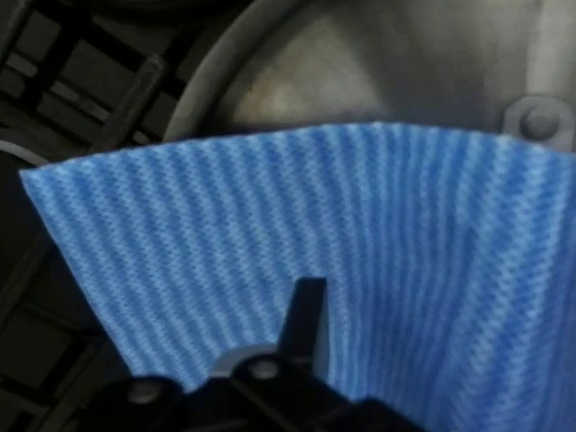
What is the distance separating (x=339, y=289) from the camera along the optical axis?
19.1cm

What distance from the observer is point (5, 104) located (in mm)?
287

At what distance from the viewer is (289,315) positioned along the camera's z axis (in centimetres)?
13.8

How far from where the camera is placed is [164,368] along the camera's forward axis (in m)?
0.208

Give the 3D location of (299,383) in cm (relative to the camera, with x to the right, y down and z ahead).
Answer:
(0.2, 2.8, 11.2)

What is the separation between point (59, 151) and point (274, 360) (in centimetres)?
20.4

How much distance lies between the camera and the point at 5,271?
0.364 m

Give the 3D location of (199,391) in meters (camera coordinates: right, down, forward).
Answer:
(-0.015, 0.030, 0.120)

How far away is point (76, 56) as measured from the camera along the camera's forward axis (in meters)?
0.313

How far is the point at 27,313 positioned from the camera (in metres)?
0.372

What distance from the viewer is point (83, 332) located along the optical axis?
377mm

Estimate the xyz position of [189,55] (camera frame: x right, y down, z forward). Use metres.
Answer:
(-0.042, -0.071, 0.306)

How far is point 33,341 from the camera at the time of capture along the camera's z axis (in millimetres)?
380
